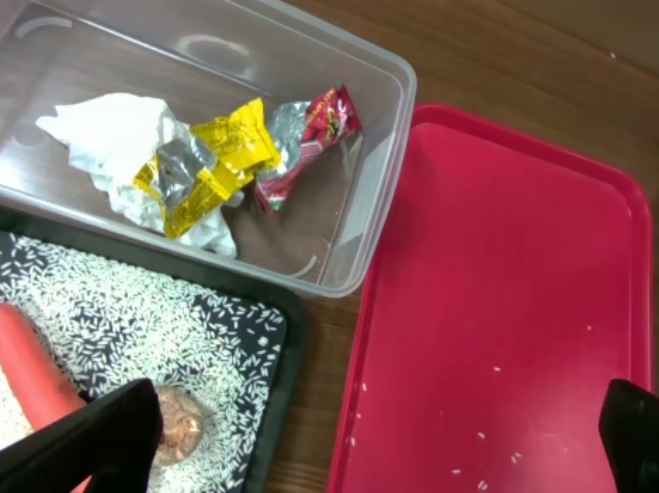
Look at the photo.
Determine the left-right offset of the yellow wrapper at column 235, row 135 from the fingertips. Tell me briefly. 10.9 centimetres to the left, roughly.
How far is the red tray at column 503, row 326 from the end effector fingertips? Answer in a sentence. Distance is 34.3 centimetres.
Determine the axial distance between the fingertips and the yellow wrapper at column 235, row 135. Tell me briefly. About 26.2 centimetres along the axis.
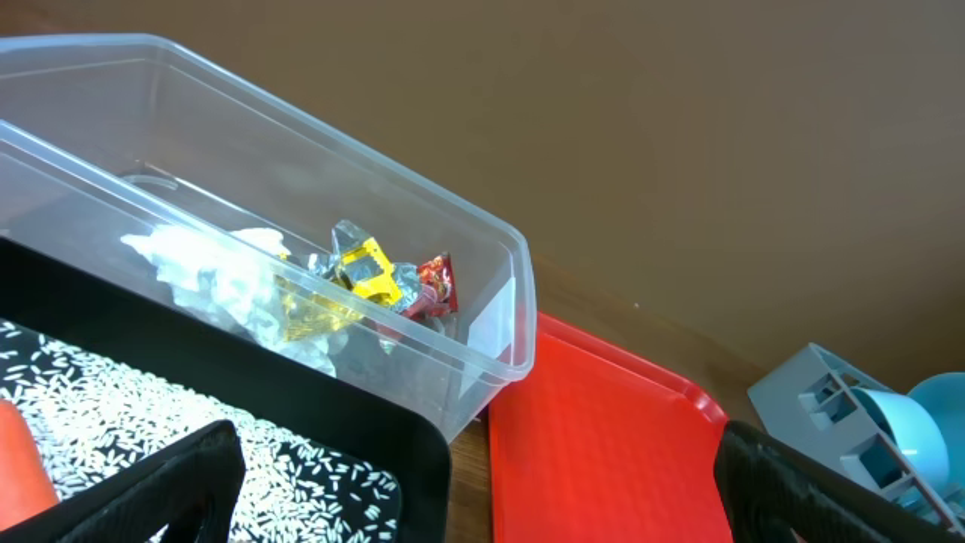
Determine the left-right offset of the red tray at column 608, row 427 from the fingertips. Tell me briefly. 11.0 centimetres to the right, roughly.
Determine the axial distance between the fingertips and the red tray. Tell me briefly. About 25.2 centimetres along the axis.
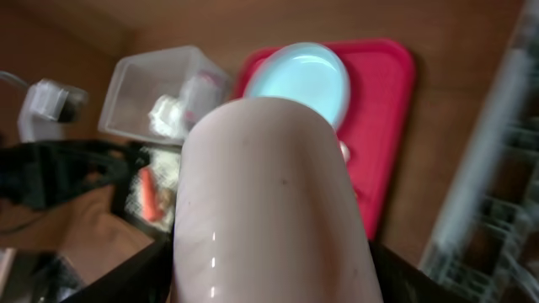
Determine the left-right offset of the red tray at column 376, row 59 from the fingertips. Tell me briefly. 14.8 centimetres to the right, roughly.
Determine the axial distance between the fingertips and the red tray. Tell me briefly. About 32.0 centimetres along the axis.
